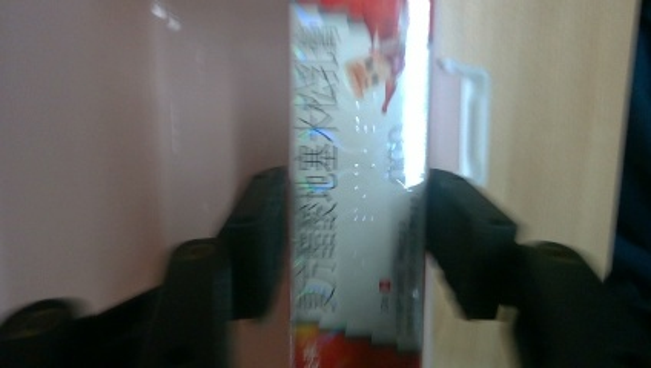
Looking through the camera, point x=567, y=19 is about 22.4 cm away.
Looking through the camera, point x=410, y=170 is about 9.4 cm away.
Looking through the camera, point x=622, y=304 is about 5.6 cm away.
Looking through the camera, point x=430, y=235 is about 9.4 cm away.
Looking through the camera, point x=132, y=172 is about 23.4 cm away.
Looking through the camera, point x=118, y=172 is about 23.5 cm away.
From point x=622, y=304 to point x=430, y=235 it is 4.4 cm.
